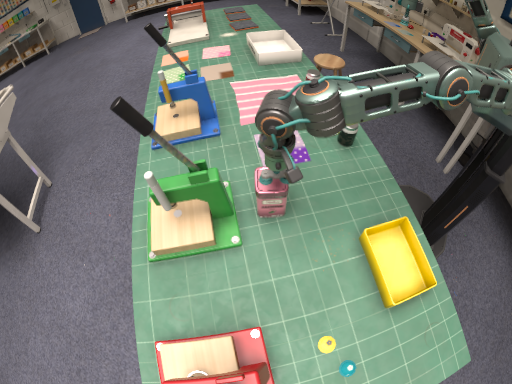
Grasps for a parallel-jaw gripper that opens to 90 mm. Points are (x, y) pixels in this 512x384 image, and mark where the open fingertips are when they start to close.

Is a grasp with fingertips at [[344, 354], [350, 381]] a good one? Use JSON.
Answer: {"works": true}

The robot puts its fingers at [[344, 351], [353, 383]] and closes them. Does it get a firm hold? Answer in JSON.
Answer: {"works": true}

